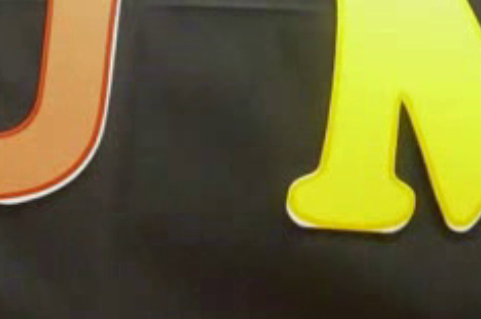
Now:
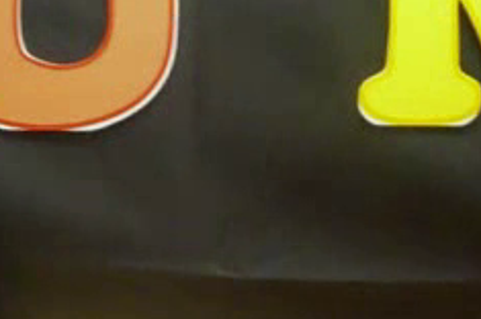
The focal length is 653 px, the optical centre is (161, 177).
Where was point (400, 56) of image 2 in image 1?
[335, 156]
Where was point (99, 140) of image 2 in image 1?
[17, 214]
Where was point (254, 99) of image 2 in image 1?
[178, 186]
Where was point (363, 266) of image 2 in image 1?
out of view
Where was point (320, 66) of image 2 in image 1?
[251, 160]
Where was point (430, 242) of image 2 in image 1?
out of view
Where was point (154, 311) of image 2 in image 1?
out of view
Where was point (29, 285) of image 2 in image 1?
out of view
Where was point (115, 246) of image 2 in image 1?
out of view
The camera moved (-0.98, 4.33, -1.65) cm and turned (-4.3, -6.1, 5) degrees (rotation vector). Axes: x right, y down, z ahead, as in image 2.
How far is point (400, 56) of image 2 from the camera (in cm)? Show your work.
Same point in image 1: (335, 156)
Lens distortion: too large to triangulate
Depth by eye ≈ 54.2 cm
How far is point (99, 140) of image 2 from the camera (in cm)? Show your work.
Same point in image 1: (17, 214)
Lens distortion: too large to triangulate
Depth by eye ≈ 64.9 cm
